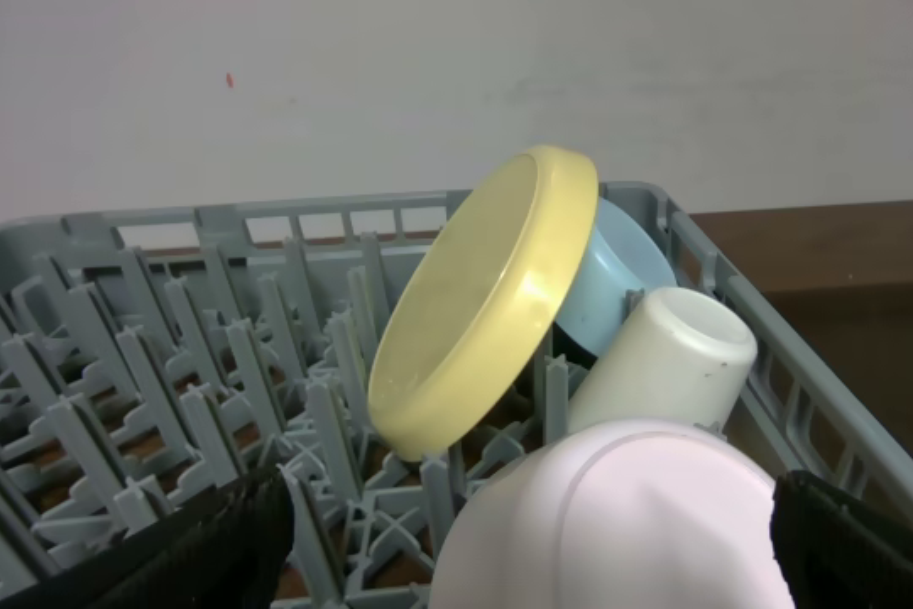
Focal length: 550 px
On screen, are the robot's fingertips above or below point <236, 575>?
above
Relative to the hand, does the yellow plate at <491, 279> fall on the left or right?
left
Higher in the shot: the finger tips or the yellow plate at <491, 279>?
the yellow plate at <491, 279>
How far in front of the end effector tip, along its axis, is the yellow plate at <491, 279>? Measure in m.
0.140 m
